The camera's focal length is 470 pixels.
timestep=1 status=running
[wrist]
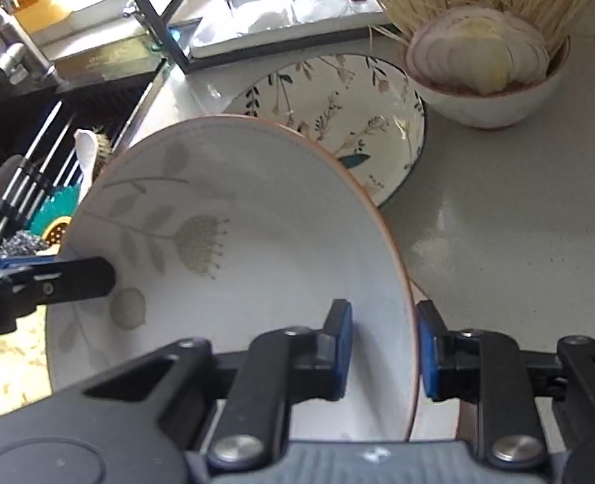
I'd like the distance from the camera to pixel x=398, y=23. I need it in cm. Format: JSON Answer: {"result_cm": 30}
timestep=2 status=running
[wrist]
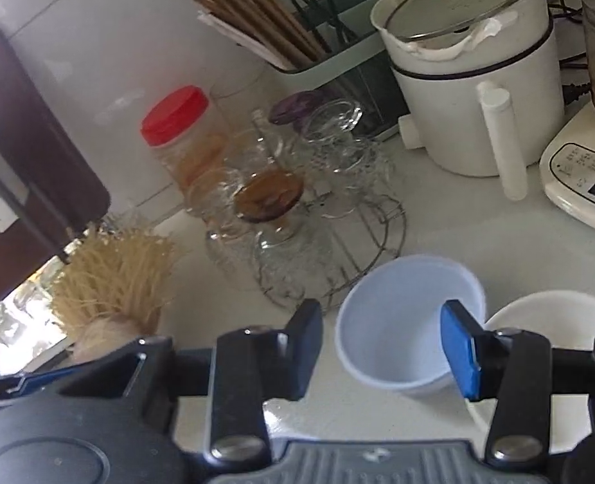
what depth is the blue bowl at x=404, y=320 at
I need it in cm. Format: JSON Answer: {"result_cm": 40}
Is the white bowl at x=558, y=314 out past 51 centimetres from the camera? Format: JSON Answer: {"result": false}
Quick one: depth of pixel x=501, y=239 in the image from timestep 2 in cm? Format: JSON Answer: {"result_cm": 41}
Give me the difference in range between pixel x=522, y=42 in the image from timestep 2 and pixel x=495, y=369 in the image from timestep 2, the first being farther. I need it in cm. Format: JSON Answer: {"result_cm": 26}
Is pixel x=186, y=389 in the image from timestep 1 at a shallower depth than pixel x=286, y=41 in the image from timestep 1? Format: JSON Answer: {"result": true}
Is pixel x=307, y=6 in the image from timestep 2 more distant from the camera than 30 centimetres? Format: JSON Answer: {"result": true}
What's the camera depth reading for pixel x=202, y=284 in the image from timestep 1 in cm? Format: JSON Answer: {"result_cm": 20}
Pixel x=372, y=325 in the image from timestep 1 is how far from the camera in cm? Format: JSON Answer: {"result_cm": 14}
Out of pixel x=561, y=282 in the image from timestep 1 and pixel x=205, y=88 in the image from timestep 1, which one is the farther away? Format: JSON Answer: {"result": "pixel x=205, y=88 in the image from timestep 1"}
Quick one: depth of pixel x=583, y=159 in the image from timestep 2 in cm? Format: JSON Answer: {"result_cm": 37}
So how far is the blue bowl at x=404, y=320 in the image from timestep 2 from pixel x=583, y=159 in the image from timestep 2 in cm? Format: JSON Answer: {"result_cm": 22}
